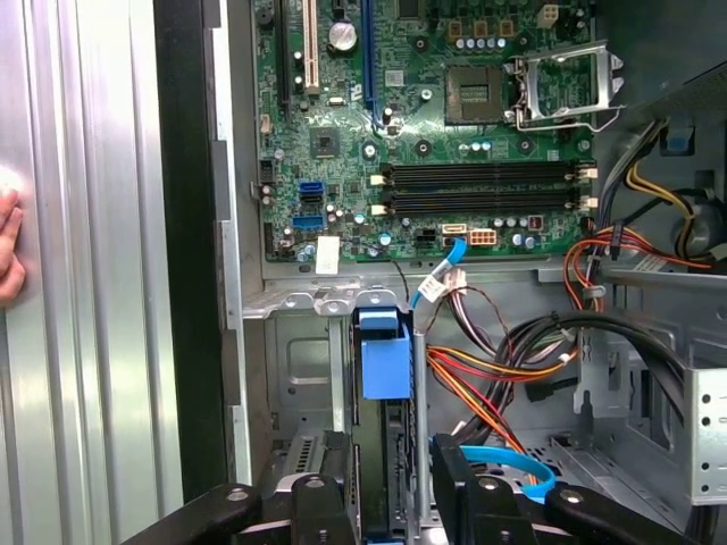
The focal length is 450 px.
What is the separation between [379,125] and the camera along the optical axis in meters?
0.33

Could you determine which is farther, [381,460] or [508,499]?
[381,460]

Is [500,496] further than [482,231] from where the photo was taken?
No

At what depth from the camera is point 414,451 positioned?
0.21m

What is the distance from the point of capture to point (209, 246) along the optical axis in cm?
17.5

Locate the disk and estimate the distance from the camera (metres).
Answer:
(385, 375), 0.194 metres

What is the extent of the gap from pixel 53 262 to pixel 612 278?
0.41 m

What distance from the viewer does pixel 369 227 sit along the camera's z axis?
1.075ft

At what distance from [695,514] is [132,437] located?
1.230ft

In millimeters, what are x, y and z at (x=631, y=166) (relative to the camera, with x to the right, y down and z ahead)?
(187, -79, 311)

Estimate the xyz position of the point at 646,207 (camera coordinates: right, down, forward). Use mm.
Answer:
(215, -54, 337)

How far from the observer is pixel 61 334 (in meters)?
0.35

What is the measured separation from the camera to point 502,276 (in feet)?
1.12

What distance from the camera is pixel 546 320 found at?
11.79 inches

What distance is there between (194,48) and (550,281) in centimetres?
28.0

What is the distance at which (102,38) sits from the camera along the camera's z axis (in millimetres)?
340

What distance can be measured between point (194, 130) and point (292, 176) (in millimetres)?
155

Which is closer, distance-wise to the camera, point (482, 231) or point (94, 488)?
point (482, 231)
